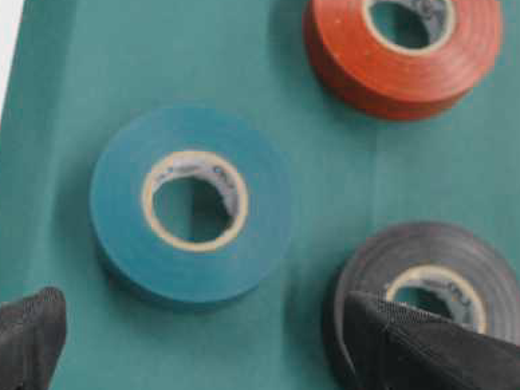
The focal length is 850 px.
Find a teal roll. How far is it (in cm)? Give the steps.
Location: (121, 212)
Edge pixels: (89, 195), (291, 215)
Size in pixels = √((291 − 89)² + (215 − 195)²) = 203 px
Real size ≈ 7.0 cm
Depth = focal length × real size ÷ size in pixels = 850 × 7.0 ÷ 203 = 29.3 cm
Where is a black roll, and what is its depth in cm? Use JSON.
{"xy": [429, 247], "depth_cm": 29.8}
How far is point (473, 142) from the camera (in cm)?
33.3
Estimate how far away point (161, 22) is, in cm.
32.9
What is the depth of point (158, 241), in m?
0.288
